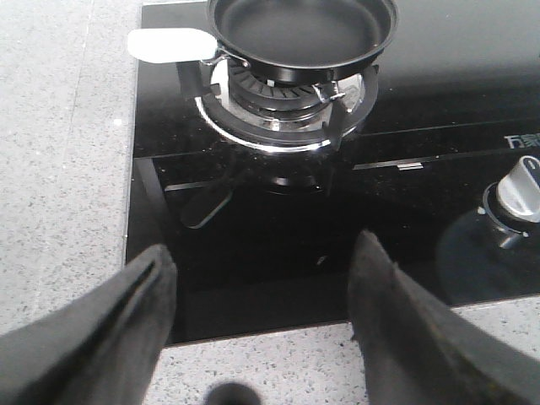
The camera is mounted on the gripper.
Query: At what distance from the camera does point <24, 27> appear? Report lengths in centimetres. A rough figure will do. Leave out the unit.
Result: 49
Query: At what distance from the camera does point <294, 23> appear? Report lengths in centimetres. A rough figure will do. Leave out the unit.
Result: 39
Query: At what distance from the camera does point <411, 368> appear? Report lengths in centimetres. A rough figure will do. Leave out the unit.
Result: 8
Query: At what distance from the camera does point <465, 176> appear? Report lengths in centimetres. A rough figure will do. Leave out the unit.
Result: 36
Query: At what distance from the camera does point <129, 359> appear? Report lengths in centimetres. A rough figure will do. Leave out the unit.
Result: 9
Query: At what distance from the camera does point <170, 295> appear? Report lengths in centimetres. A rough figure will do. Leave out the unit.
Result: 11
